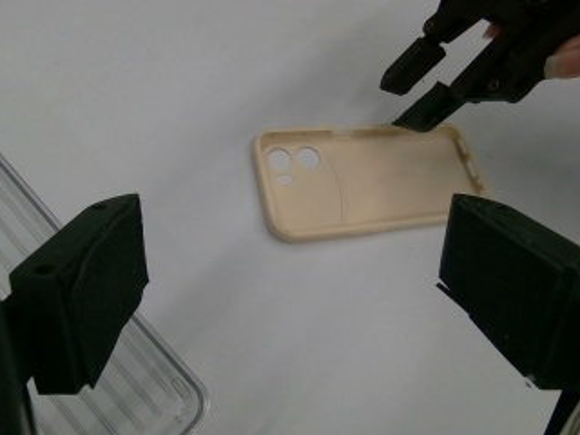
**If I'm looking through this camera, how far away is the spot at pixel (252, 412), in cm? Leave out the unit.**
20.2

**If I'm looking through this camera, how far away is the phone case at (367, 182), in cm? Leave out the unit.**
28.3

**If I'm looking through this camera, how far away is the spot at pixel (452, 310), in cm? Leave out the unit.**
25.8

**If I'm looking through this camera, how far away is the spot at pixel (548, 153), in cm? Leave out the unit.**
34.6

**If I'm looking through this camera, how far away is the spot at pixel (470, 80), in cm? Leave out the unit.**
22.0

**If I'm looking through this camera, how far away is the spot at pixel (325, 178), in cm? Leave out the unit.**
27.6

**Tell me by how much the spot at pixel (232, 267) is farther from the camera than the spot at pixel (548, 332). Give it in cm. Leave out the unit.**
15.8

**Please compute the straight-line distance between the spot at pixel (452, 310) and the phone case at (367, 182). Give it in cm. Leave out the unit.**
10.2

